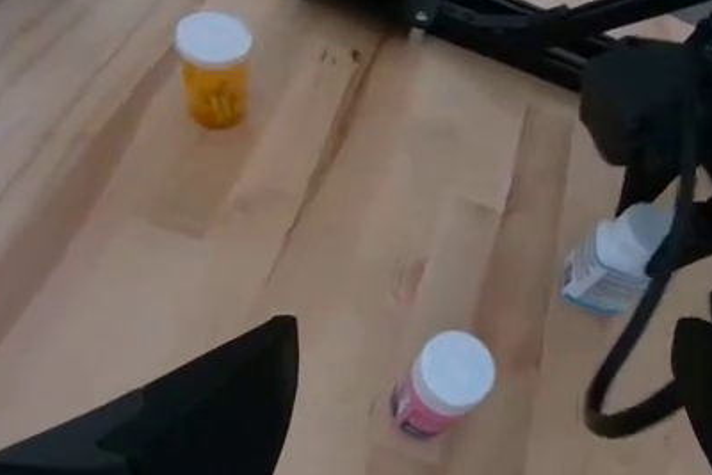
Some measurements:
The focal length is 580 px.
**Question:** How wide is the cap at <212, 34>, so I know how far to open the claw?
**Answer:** 4.5 cm.

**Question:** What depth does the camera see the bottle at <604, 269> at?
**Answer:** 37.2 cm.

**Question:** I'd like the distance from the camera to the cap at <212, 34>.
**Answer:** 36.0 cm.

